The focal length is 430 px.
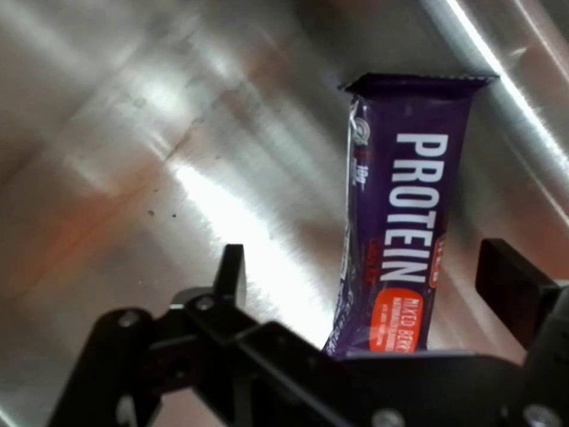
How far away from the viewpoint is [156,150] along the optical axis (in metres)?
0.178

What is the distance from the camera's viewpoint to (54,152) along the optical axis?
18.7 cm

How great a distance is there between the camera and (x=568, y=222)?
159mm

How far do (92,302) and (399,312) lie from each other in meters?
0.147

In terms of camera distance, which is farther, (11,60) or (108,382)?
(11,60)

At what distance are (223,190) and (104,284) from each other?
0.264ft

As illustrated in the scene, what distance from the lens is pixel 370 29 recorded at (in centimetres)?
14.8

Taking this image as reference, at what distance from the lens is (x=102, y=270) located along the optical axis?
0.205 meters

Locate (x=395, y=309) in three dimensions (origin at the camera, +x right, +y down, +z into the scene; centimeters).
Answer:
(4.3, 3.7, 16.8)

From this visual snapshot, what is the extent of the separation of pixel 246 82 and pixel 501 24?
0.286 feet

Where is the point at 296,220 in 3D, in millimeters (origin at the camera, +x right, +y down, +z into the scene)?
(5, 3, 180)

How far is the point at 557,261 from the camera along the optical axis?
16.6cm

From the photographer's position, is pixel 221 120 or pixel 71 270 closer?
pixel 221 120

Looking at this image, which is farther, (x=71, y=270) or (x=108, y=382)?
(x=71, y=270)

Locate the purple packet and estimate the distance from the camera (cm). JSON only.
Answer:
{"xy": [401, 219], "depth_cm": 15.4}

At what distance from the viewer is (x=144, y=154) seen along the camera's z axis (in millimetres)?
180

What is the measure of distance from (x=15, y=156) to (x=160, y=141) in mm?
70

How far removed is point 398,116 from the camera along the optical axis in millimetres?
141
